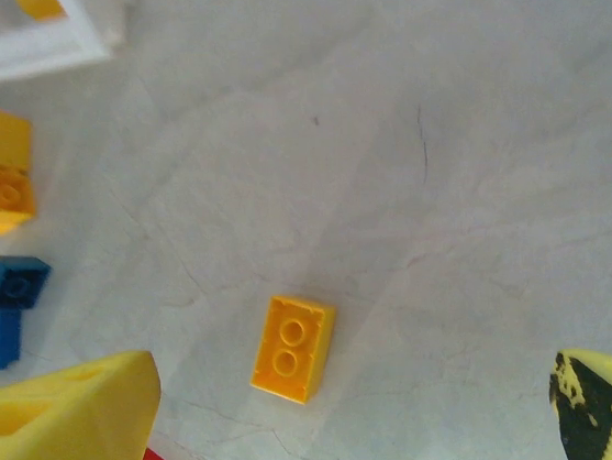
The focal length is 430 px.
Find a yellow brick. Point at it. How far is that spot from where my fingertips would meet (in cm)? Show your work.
Where the fingertips would meet: pixel (353, 372), depth ≈ 9.3 cm
Yellow brick: pixel (293, 348), depth ≈ 22.3 cm
Forward = object depth − fingertip depth = 22.3 − 9.3 = 13.0 cm
Right of the fingertips ≈ -2.9 cm
Down from the fingertips ≈ 3.7 cm
Total distance = √(forward² + right² + down²) = √(13.0² + (-2.9)² + 3.7²) = 13.8 cm
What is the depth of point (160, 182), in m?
0.283
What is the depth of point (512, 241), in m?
0.221
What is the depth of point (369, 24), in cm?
25.9
